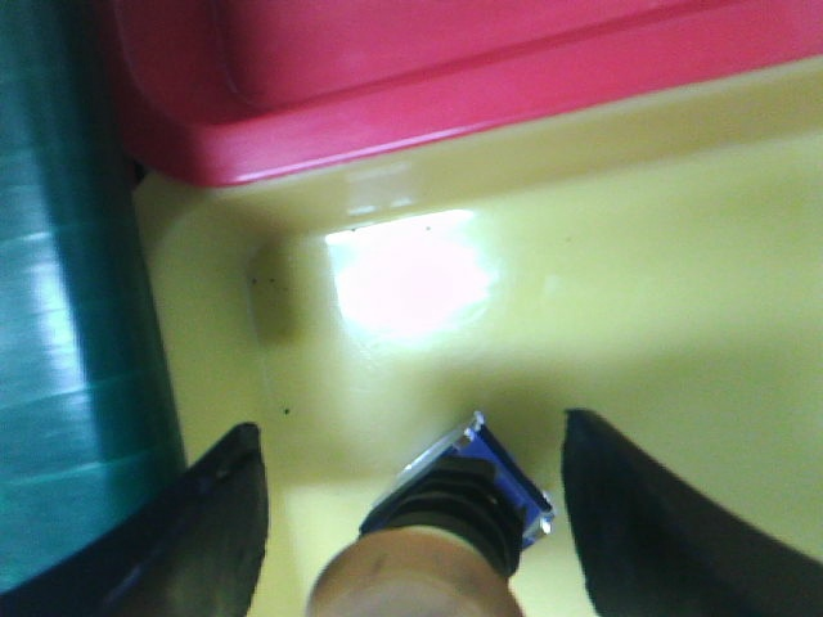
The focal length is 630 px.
(1) Check whether the red plastic tray seen at column 238, row 90 sits less than 7 inches away from the jaw tips. Reply YES or NO.
Solution: YES.
(2) how much distance between gripper fingers and the yellow tray seen at column 612, row 260
Use inches.
Solution: 3.2 inches.
